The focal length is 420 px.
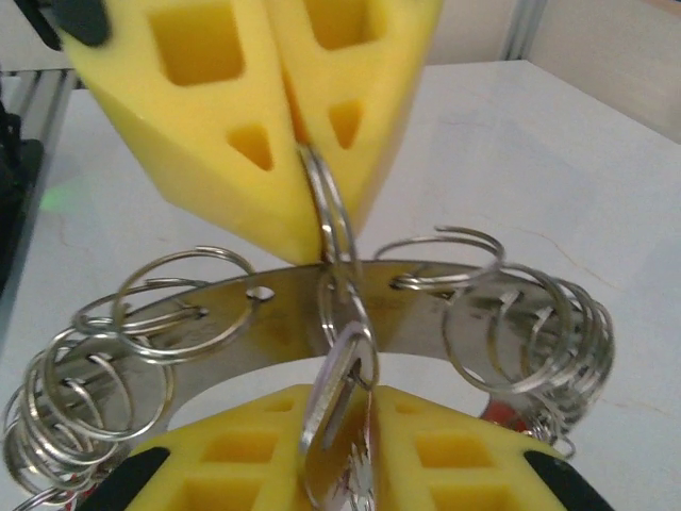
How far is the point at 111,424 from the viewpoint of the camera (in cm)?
10.6

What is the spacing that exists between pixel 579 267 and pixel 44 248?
0.423m

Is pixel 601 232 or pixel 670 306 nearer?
pixel 670 306

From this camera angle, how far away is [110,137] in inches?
17.52

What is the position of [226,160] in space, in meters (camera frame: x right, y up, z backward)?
(-0.014, 0.012, -0.053)

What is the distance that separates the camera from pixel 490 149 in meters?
0.471

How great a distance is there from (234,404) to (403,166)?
291 mm

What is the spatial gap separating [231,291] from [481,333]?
60 millimetres

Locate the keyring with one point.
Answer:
[267, 309]

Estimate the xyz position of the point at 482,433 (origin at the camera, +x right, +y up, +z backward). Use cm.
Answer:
(2.4, -3.0, -6.9)

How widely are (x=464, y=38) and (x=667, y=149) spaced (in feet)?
1.261

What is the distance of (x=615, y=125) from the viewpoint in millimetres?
539

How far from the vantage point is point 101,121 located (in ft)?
1.541

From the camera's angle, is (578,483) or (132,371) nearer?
(578,483)

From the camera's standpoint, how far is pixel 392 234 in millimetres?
352

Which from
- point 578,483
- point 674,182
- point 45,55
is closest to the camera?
point 578,483

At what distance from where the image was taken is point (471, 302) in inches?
3.77

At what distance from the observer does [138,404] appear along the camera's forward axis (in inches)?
4.14

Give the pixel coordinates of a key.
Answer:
(338, 373)
